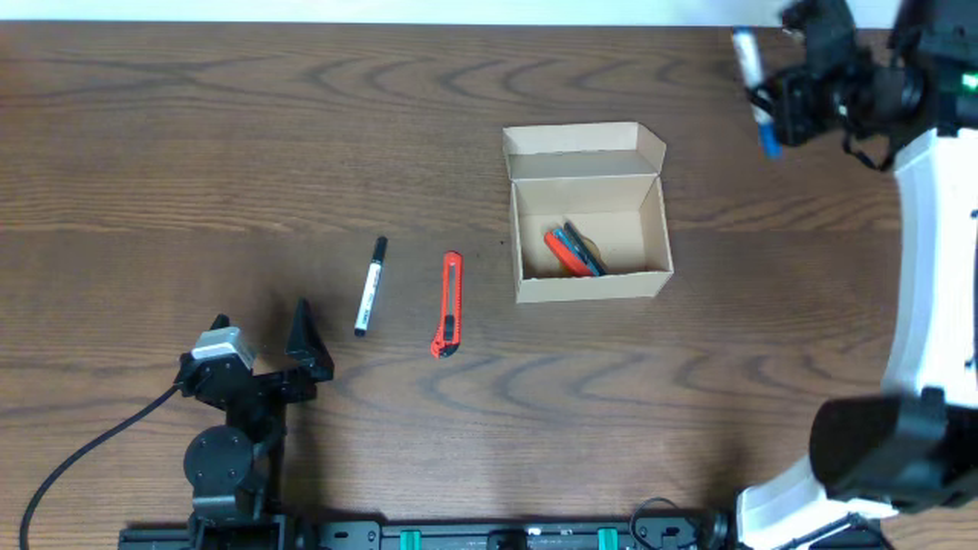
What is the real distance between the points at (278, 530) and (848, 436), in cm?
47.8
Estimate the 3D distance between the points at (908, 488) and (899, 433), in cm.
8.3
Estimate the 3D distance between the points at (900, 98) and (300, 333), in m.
0.549
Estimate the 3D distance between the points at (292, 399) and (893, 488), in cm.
53.9
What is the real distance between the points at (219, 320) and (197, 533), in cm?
22.0
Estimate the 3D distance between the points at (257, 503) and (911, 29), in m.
0.679
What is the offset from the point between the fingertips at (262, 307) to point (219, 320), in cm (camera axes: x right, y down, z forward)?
-4.4, 1.3, -0.5
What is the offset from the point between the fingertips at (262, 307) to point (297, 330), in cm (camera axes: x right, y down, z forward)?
5.1, 2.1, -4.9
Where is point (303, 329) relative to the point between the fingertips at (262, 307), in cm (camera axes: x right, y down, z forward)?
5.7, 1.9, -4.9
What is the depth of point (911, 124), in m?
0.481
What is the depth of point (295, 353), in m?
0.683
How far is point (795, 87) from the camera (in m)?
0.620
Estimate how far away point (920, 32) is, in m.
0.511
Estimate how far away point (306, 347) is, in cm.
68.1
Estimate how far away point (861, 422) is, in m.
0.459
